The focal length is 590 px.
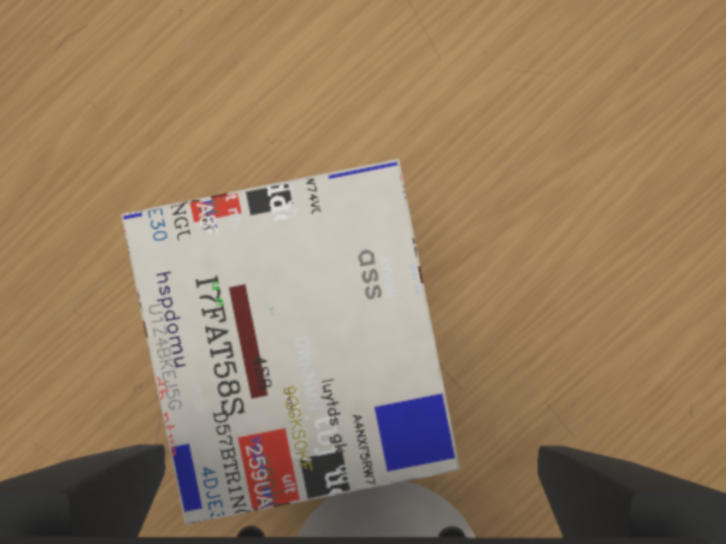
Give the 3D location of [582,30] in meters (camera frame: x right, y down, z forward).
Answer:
(0.095, -0.105, 0.255)

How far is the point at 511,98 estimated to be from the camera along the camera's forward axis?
0.839 feet

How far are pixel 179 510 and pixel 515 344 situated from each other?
0.164m

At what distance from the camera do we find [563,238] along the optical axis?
0.843ft

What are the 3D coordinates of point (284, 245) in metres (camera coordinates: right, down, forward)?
(-0.023, -0.008, 0.168)

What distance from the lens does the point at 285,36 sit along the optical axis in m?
0.255

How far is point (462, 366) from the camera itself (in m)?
0.258

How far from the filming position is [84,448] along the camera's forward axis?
258 mm

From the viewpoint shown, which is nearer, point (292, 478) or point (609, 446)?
point (292, 478)

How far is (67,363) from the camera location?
25.7 cm

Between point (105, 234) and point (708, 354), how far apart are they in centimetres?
26.9

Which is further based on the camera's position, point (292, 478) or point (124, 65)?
point (124, 65)

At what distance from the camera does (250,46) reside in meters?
0.255

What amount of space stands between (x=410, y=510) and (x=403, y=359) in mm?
90

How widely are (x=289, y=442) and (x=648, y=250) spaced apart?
18.0cm

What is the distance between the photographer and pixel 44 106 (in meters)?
0.255

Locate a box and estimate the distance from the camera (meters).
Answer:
[291,342], 0.169 meters
